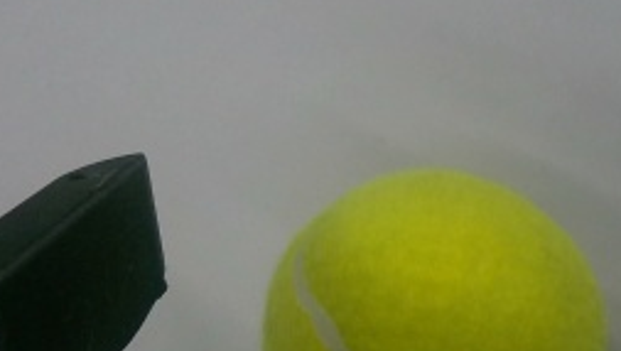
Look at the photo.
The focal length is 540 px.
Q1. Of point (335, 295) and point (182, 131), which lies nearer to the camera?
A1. point (335, 295)

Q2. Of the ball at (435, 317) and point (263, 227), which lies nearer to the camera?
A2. the ball at (435, 317)

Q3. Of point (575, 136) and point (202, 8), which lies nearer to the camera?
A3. point (575, 136)

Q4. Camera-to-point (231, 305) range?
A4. ~16.1 cm

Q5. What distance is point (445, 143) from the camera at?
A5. ~16.2 cm

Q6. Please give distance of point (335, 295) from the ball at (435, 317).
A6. ~1.7 cm

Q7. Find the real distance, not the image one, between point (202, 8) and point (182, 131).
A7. ~5.8 cm

